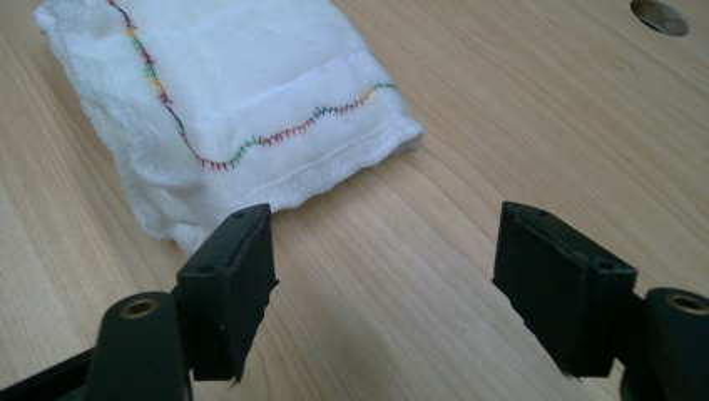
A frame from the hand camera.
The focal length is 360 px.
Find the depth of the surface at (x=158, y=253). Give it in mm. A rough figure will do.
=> 142
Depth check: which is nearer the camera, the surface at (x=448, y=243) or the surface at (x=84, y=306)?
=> surface at (x=84, y=306)
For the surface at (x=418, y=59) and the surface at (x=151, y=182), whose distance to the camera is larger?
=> surface at (x=418, y=59)
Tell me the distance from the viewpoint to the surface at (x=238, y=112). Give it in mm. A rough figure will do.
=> 152
